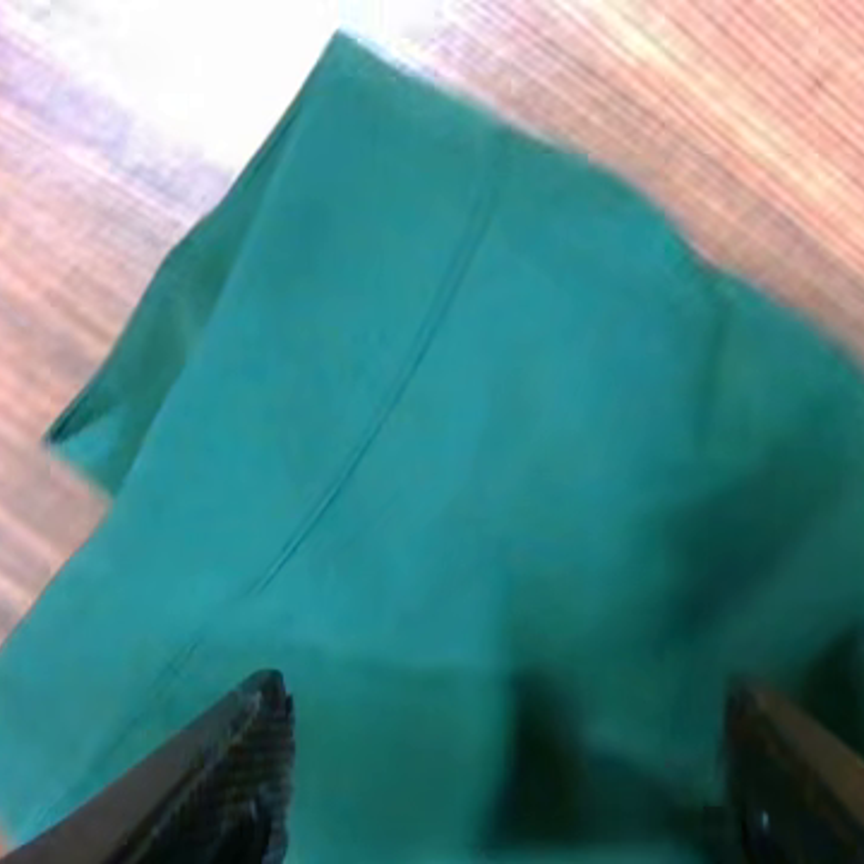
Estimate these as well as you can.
Given the gripper's current pointing direction, how far ahead of the fingertips is the green cloth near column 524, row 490?
A) 0.287m
B) 0.446m
C) 0.184m
D) 0.118m
-> D
aligned with the green cloth within 0.02m?
A) Yes
B) No
-> B
